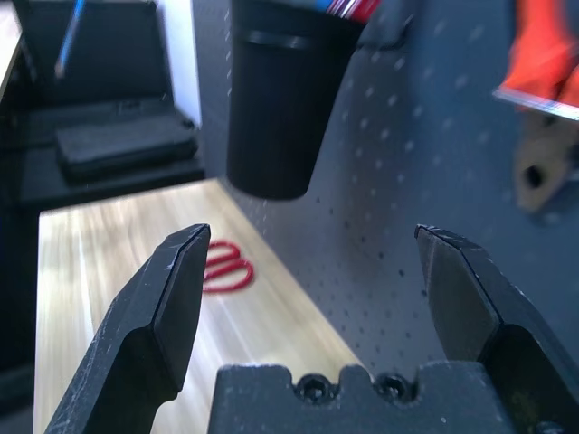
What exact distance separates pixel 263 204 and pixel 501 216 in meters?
0.327

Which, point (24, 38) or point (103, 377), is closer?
point (103, 377)

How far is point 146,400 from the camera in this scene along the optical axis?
0.275ft

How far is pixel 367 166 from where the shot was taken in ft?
0.951

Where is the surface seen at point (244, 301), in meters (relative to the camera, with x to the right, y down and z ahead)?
(-0.048, 0.102, 0.427)

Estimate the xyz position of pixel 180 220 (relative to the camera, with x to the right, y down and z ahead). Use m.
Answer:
(-0.163, 0.007, 0.559)

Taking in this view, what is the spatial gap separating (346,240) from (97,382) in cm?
28.5

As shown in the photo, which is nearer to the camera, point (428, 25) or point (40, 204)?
point (428, 25)

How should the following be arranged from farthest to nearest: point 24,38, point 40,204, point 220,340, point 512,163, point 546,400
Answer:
point 24,38 > point 40,204 > point 220,340 > point 512,163 > point 546,400

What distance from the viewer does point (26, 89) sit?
122.1 centimetres

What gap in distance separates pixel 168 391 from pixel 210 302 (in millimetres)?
340

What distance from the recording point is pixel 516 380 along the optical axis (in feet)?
0.245

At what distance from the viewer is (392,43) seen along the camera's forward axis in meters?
0.236

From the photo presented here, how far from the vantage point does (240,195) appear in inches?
22.17

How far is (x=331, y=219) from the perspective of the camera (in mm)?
352

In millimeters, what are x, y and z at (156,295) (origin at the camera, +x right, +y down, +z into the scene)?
(-31, 19, 87)

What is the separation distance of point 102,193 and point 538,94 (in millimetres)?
877

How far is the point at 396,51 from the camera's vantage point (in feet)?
0.787

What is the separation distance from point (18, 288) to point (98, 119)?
0.625 meters

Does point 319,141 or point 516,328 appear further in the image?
point 319,141

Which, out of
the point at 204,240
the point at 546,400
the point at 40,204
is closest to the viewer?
the point at 546,400

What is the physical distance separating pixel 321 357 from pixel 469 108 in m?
0.271

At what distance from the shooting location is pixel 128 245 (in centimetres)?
49.8
